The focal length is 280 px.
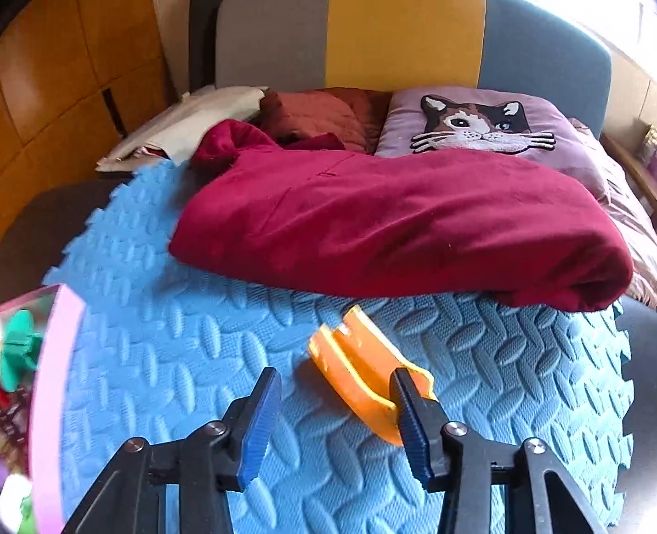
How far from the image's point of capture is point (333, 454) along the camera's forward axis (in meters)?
0.112

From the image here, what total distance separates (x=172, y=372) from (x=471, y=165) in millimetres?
244

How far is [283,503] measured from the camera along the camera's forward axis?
96 millimetres

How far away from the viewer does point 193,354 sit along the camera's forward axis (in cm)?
14.6

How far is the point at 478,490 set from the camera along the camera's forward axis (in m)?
0.044

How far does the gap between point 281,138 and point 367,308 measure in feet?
0.987

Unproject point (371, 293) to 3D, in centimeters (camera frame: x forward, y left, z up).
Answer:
(16.0, -2.5, -1.5)

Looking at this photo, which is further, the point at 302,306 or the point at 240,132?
the point at 240,132

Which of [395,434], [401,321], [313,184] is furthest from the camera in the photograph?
[313,184]

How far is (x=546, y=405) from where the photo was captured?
0.115m

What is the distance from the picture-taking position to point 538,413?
113 mm

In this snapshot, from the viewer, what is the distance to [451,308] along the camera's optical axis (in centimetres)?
15.9

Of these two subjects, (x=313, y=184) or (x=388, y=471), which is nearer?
(x=388, y=471)

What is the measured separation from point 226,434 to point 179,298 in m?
0.126

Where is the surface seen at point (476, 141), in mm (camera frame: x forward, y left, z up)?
(371, -229, 205)

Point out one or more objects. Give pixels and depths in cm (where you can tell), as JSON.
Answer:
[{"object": "crimson cloth", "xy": [387, 226], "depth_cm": 15.3}, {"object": "blue foam mat", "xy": [202, 345], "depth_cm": 14.9}, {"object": "headboard", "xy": [405, 33]}]

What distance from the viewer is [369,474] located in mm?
105

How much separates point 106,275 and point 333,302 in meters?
0.199
